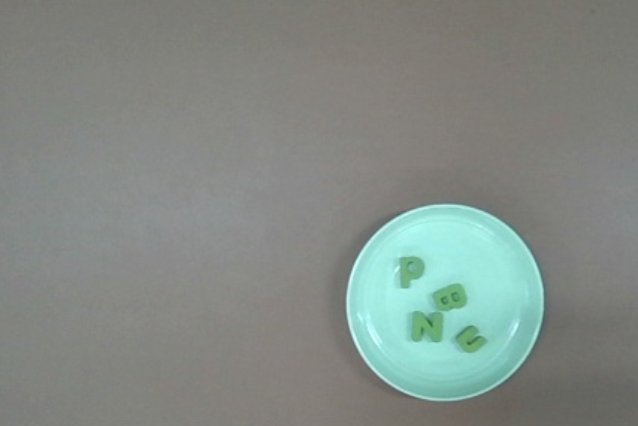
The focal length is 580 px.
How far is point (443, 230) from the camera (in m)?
0.602
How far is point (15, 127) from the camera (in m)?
0.585
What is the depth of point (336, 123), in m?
0.596
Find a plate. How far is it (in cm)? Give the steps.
Location: (444, 295)
Edges: (347, 302), (543, 302)
Apparent size = 543 - 347 = 196 px
Actual size ≈ 19.9 cm
Depth = focal length · actual size / apparent size = 580 · 19.9 / 196 = 58.9 cm
